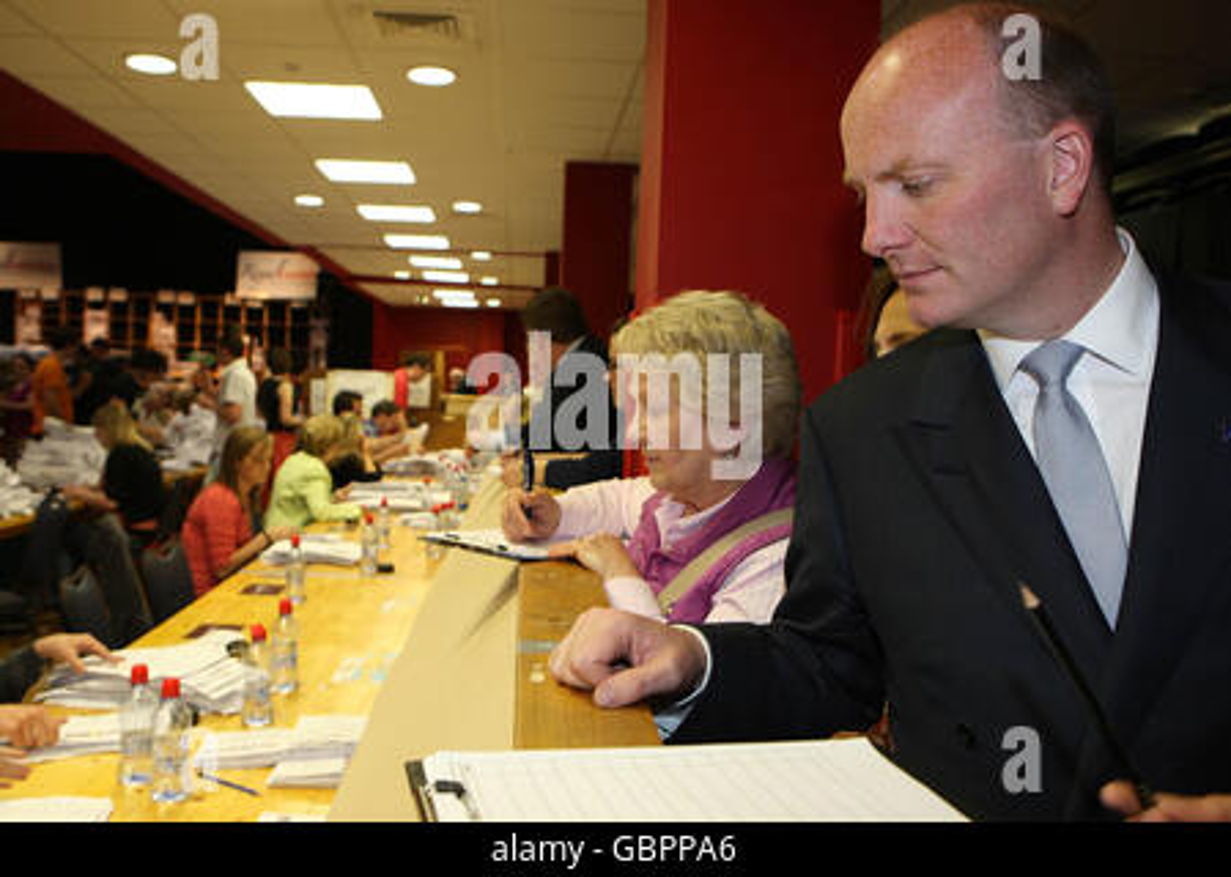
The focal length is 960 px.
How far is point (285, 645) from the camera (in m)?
2.282
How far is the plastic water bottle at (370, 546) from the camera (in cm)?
355.7
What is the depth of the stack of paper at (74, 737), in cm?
196.7
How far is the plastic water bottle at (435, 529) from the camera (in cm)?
426.4
